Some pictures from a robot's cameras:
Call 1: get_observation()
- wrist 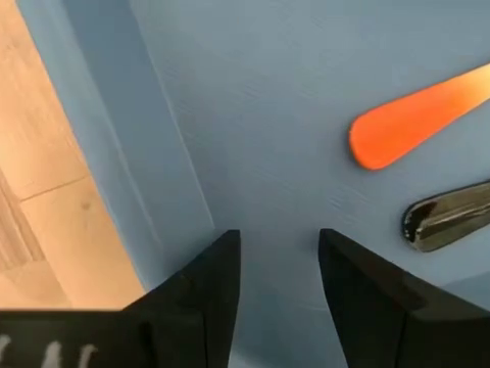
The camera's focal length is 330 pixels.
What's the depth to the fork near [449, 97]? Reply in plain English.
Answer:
Looking through the camera, the fork near [449, 97] is about 0.096 m away.
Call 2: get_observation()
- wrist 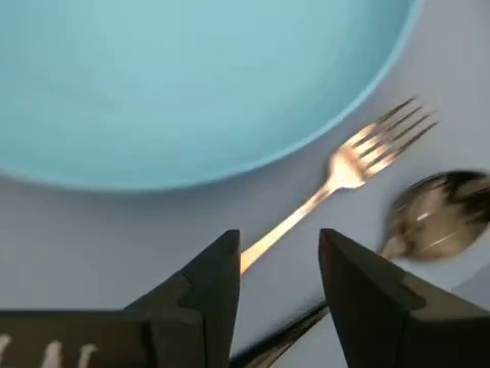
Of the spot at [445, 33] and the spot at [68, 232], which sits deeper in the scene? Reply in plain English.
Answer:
Comparing the spot at [68, 232] and the spot at [445, 33], the more distant object is the spot at [445, 33].
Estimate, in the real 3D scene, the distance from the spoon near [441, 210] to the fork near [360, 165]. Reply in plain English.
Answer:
The segment joining the spoon near [441, 210] and the fork near [360, 165] has a length of 0.044 m.
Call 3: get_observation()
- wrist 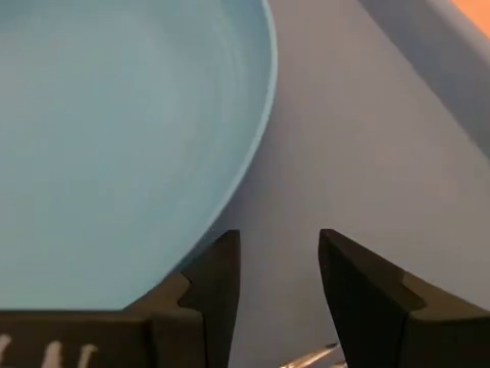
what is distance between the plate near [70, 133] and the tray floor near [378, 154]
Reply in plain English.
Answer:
The actual distance between the plate near [70, 133] and the tray floor near [378, 154] is close to 0.141 m.
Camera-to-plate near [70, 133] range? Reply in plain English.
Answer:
From the lens, the plate near [70, 133] is about 0.155 m away.
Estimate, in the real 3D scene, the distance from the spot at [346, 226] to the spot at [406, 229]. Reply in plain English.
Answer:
The distance separating the spot at [346, 226] and the spot at [406, 229] is roughly 0.023 m.
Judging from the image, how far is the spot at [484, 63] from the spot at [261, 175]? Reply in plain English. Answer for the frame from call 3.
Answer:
The distance from the spot at [484, 63] to the spot at [261, 175] is 0.108 m.
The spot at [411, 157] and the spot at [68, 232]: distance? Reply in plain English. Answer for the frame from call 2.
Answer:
The estimated distance from the spot at [68, 232] to the spot at [411, 157] is 0.165 m.
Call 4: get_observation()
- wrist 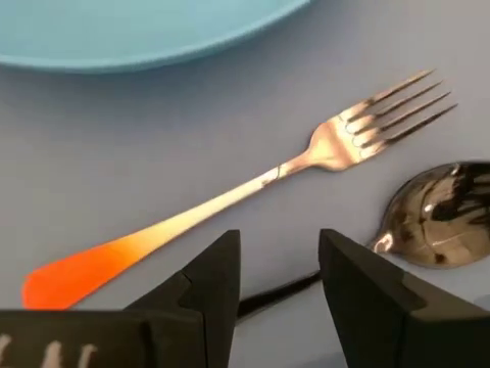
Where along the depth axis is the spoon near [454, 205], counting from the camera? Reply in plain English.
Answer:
The z-distance from the camera to the spoon near [454, 205] is 0.124 m.
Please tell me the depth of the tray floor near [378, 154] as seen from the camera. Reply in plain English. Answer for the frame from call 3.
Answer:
The camera depth at the tray floor near [378, 154] is 0.143 m.
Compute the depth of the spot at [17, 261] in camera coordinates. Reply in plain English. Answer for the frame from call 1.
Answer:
The camera depth at the spot at [17, 261] is 0.115 m.
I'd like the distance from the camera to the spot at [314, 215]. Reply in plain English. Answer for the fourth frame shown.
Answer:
The estimated depth of the spot at [314, 215] from the camera is 0.132 m.
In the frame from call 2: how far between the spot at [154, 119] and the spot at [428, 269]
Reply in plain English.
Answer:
distance from the spot at [154, 119] to the spot at [428, 269] is roughly 0.147 m
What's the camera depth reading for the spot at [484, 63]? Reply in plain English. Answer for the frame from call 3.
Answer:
The range from the camera to the spot at [484, 63] is 0.141 m.
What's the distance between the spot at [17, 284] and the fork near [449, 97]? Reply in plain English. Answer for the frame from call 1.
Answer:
The distance from the spot at [17, 284] to the fork near [449, 97] is 0.155 m.
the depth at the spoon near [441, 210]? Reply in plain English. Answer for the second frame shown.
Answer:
The estimated depth of the spoon near [441, 210] from the camera is 0.155 m.
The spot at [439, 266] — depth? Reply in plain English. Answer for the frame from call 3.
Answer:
The distance between the lens and the spot at [439, 266] is 0.120 m.
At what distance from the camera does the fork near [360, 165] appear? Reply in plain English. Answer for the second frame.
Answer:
Along the camera's viewing axis, the fork near [360, 165] is 0.159 m out.
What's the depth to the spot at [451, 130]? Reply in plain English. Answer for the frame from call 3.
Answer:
Looking through the camera, the spot at [451, 130] is about 0.146 m away.
